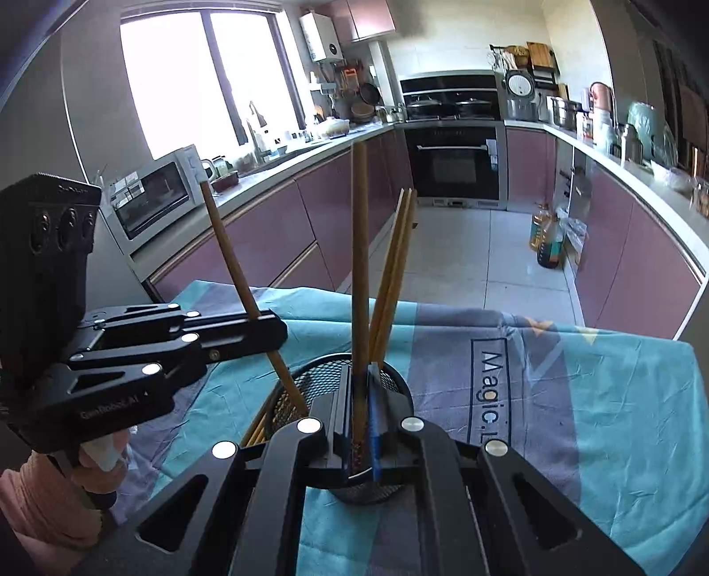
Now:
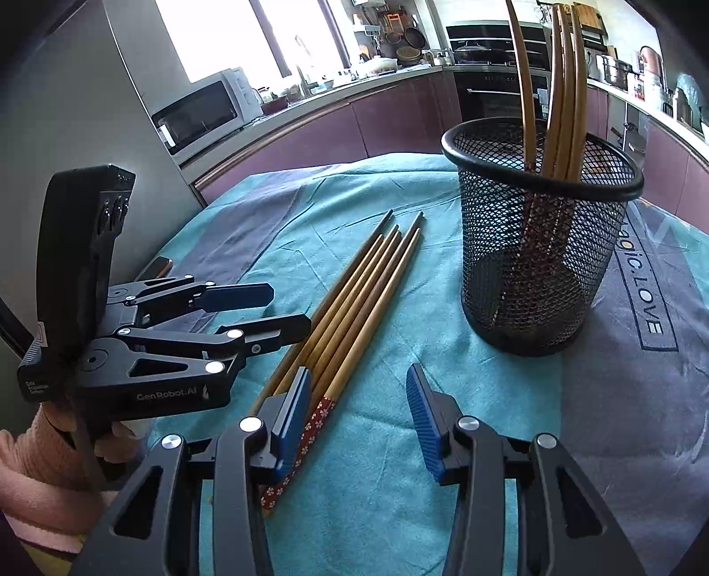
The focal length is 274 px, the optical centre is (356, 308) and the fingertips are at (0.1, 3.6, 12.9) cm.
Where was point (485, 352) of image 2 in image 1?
[329, 497]
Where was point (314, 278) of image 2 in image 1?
[233, 427]
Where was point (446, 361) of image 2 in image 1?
[307, 499]
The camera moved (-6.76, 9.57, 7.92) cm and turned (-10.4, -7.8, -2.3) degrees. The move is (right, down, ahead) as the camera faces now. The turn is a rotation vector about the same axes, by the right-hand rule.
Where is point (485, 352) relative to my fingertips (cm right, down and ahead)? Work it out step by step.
In image 1: (329, 497)
Lens distortion: too large to triangulate
Depth ~ 13.0 cm
Right of the camera ~ 6.7 cm
Down from the camera ~ 2.3 cm
From the fingertips = (right, down, depth) - fingertips = (6.7, 2.3, 13.0) - (0.1, 3.6, 12.9) = (6.6, -1.3, 0.1) cm
If I closed now, would that point be between the fingertips? no
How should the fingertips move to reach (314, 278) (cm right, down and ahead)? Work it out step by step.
In image 1: (233, 427)
Lens distortion: too large to triangulate
Depth ~ 20.5 cm
Right of the camera = (x - centre x) * depth / focal length = (314 - 356) * 20.5 / 274 = -3.1 cm
Down from the camera = (y - centre y) * depth / focal length = (278 - 308) * 20.5 / 274 = -2.2 cm
From the fingertips = (right, down, depth) - fingertips = (-3.1, -2.2, 20.5) - (0.1, 3.6, 12.9) = (-3.2, -5.8, 7.6) cm
If I closed now, would that point be between the fingertips? no
